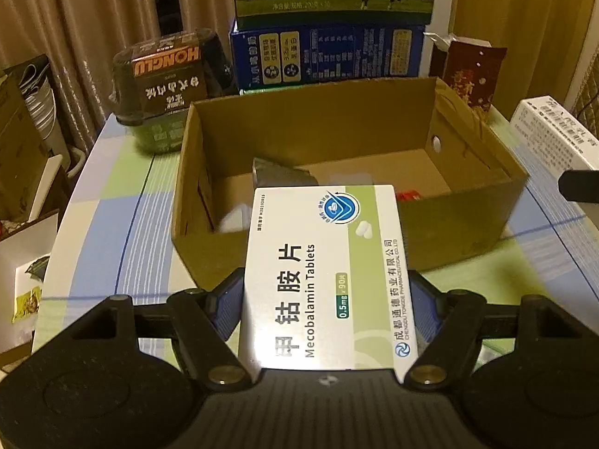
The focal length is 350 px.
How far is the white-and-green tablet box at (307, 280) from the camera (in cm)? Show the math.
True size ~ 6.6 cm
Edge pixels: (244, 280), (408, 282)
Size in pixels = sqrt((408 - 244)**2 + (282 - 280)**2) = 164 px
Distance = focal length * true size / size in pixels = 350 * 6.6 / 164 = 14.1 cm
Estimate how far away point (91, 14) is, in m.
1.03
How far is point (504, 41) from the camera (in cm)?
70.2
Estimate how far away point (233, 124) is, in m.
0.42
